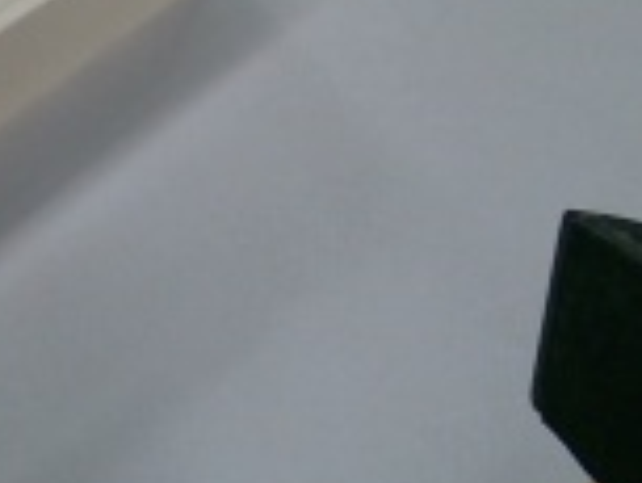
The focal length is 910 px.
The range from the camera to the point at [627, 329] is 9.5 centimetres.
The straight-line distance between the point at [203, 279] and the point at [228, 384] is 2.4 centimetres.
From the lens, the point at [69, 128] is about 20.5 centimetres away.
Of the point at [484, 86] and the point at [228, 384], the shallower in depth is the point at [228, 384].
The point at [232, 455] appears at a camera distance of 18.3 centimetres.
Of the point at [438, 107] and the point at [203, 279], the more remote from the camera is the point at [438, 107].
